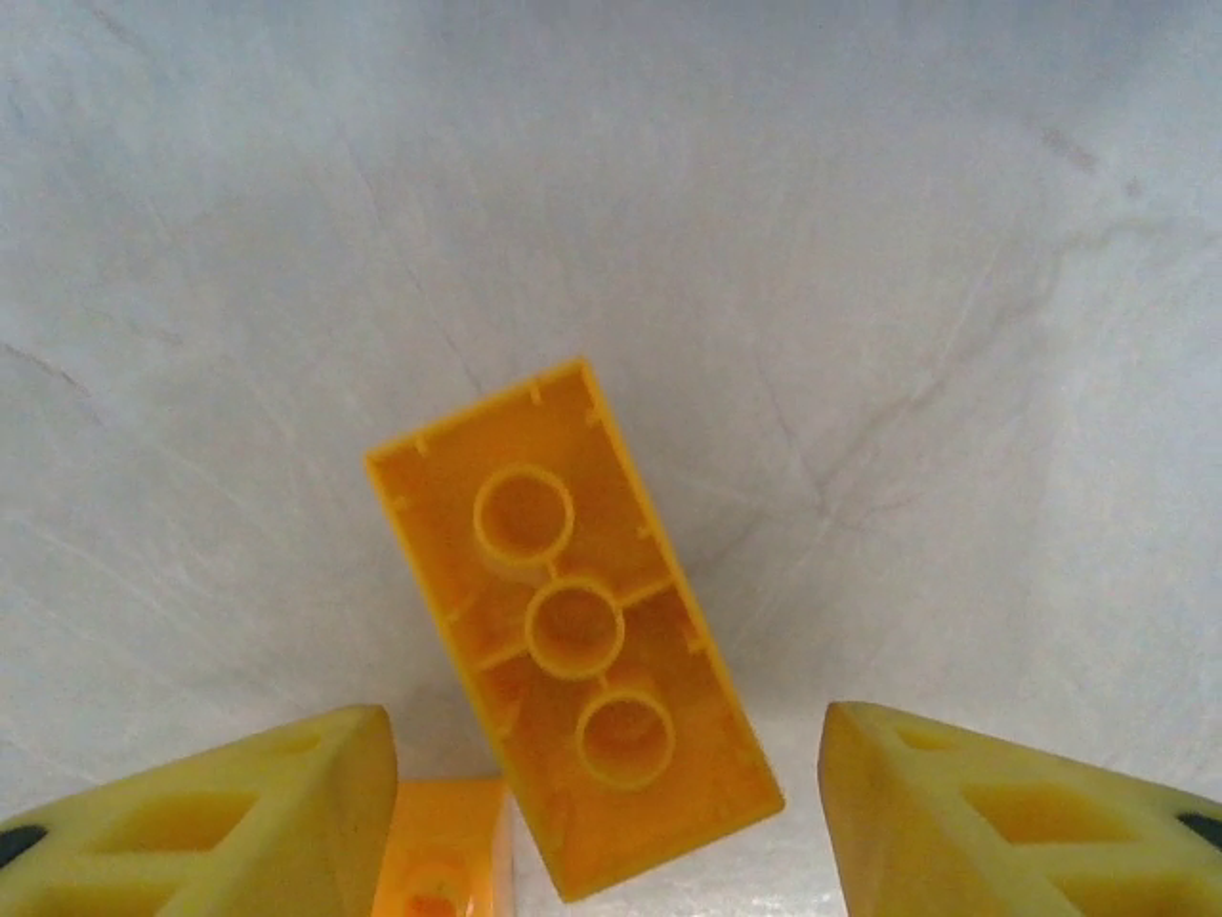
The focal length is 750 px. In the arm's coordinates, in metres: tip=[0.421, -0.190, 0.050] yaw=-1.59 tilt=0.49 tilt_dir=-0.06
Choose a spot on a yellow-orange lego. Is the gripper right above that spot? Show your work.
Yellow-orange lego: pixel (558, 593)
Spot straight below the gripper: (606, 744)
Offset right in the image: about -0.006 m
Offset up in the image: about 0.019 m
Image right, in the arm's axes = (cos(yaw), sin(yaw)) = (cos(-1.59), sin(-1.59)) = (-0.019, -1.000)
Image up, in the arm's axes = (-sin(yaw), cos(yaw)) = (1.000, -0.019)
Move = offset right * image right + offset up * image up = -0.006 * (-0.019, -1.000) + 0.019 * (1.000, -0.019) = (0.019, 0.006) m
New position = tip + move = (0.421, -0.190) + (0.019, 0.006) = (0.440, -0.184) m
Distance to move = sqrt(0.019^2 + 0.006^2) = 0.01992 m
Lined up (within 0.02 m)? 0.01992 < 0.02, so yes
